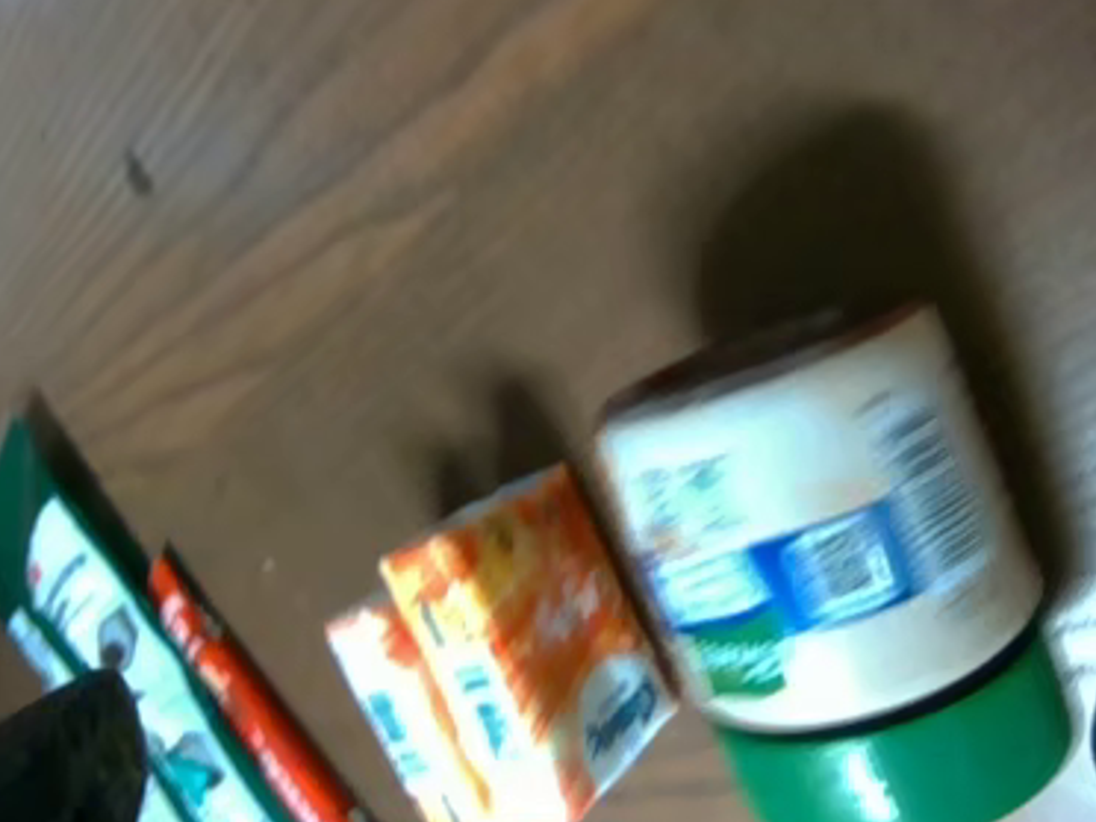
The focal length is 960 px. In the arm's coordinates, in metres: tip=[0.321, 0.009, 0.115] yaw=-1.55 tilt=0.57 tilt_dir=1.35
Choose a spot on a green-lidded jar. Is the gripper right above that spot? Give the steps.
Green-lidded jar: at (820, 531)
Where the gripper would land: (837, 500)
Gap right in the picture ≈ -0.002 m
Gap up in the picture ≈ -0.005 m
Picture right, in the arm's axes = (cos(yaw), sin(yaw)) = (cos(-1.55), sin(-1.55)) = (0.021, -1.000)
Picture up, in the arm's axes = (-sin(yaw), cos(yaw)) = (1.000, 0.021)
Move = gap right * picture right + gap up * picture up = -0.002 * (0.021, -1.000) + (-0.005) * (1.000, 0.021) = (-0.005, 0.002) m
Goal = tip + move = (0.321, 0.009) + (-0.005, 0.002) = (0.316, 0.011) m
Distance to move = sqrt((-0.005)^2 + 0.002^2) = 0.005 m
Lined up (within 0.02 m)? 0.005 < 0.02, so yes
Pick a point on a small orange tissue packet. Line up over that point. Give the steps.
Small orange tissue packet: at (505, 584)
Where the gripper would land: (837, 500)
Gap right in the picture ≈ -0.081 m
Gap up in the picture ≈ -0.046 m
Picture right, in the arm's axes = (cos(yaw), sin(yaw)) = (cos(-1.55), sin(-1.55)) = (0.021, -1.000)
Picture up, in the arm's axes = (-sin(yaw), cos(yaw)) = (1.000, 0.021)
Move = gap right * picture right + gap up * picture up = -0.081 * (0.021, -1.000) + (-0.046) * (1.000, 0.021) = (-0.048, 0.080) m
Goal = tip + move = (0.321, 0.009) + (-0.048, 0.080) = (0.273, 0.089) m
Distance to move = sqrt((-0.048)^2 + 0.080^2) = 0.093 m
Lined up to begin with (within 0.02 m)? 0.093 >= 0.02, so no
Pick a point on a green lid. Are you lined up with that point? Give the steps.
Green lid: at (879, 791)
Where the gripper would land: (837, 500)
Gap right in the picture ≈ 0.012 m
Gap up in the picture ≈ -0.049 m
Picture right, in the arm's axes = (cos(yaw), sin(yaw)) = (cos(-1.55), sin(-1.55)) = (0.021, -1.000)
Picture up, in the arm's axes = (-sin(yaw), cos(yaw)) = (1.000, 0.021)
Move = gap right * picture right + gap up * picture up = 0.012 * (0.021, -1.000) + (-0.049) * (1.000, 0.021) = (-0.049, -0.013) m
Goal = tip + move = (0.321, 0.009) + (-0.049, -0.013) = (0.272, -0.004) m
Distance to move = sqrt((-0.049)^2 + (-0.013)^2) = 0.051 m
Lined up (within 0.02 m)? 0.051 >= 0.02, so no
